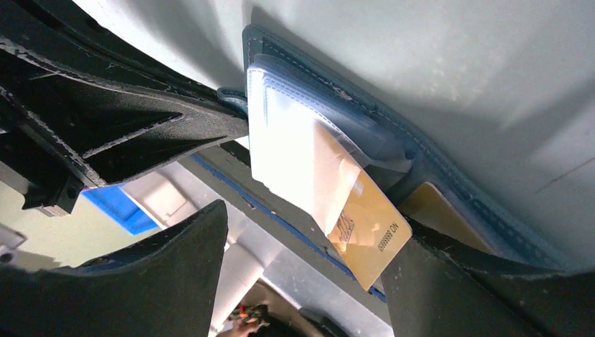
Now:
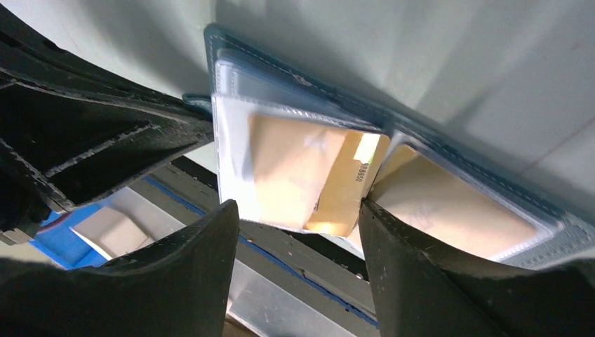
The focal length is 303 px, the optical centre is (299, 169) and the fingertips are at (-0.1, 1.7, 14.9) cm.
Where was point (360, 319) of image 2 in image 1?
[383, 303]
